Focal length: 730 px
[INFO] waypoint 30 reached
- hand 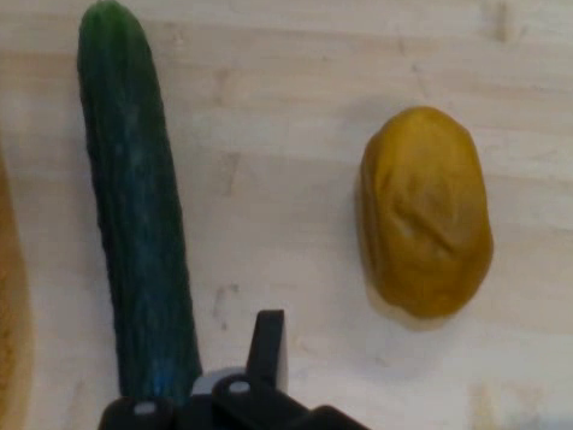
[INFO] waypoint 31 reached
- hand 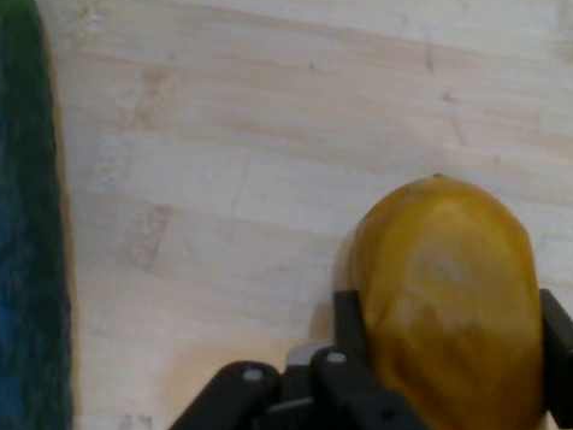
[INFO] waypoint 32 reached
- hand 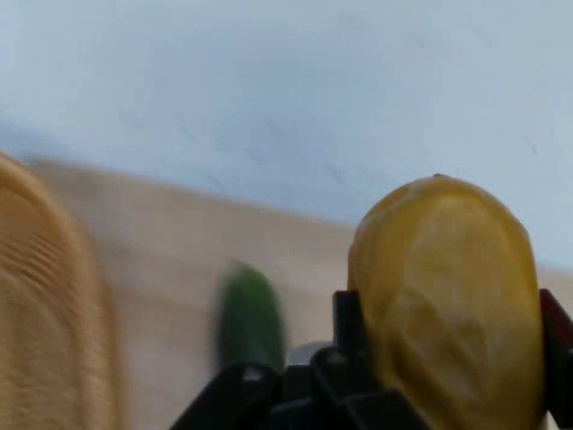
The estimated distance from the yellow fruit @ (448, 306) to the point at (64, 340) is 272 mm.
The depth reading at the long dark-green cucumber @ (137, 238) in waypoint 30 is 352 mm.
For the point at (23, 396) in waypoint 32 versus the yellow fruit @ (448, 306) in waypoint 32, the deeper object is the point at (23, 396) in waypoint 32.
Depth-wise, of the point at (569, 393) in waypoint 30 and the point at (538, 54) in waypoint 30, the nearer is the point at (569, 393) in waypoint 30.
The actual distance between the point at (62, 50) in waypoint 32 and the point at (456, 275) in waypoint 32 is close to 450 mm.
